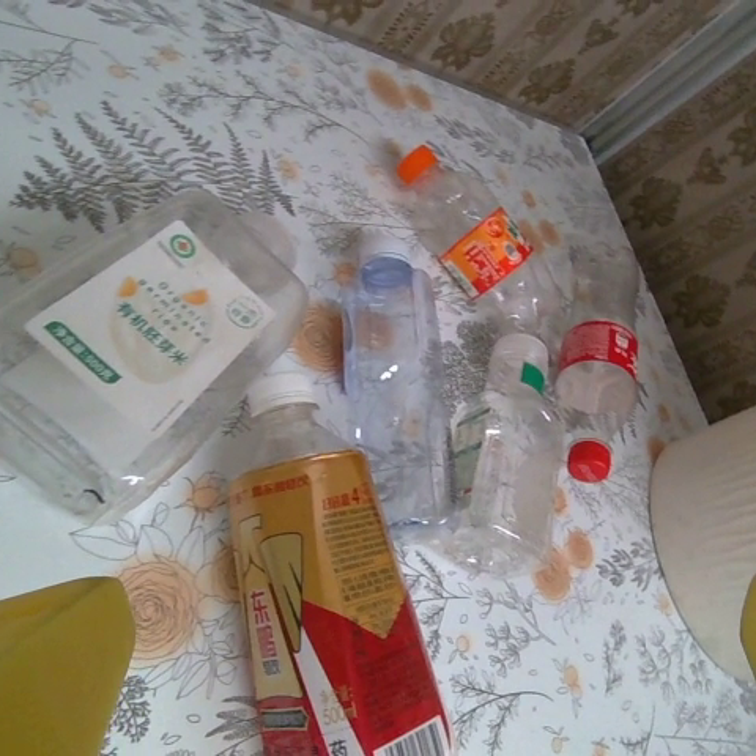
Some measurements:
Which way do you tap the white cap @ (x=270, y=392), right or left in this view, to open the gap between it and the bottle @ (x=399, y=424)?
Left

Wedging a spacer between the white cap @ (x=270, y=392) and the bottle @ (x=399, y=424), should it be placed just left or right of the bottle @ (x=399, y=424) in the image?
Left

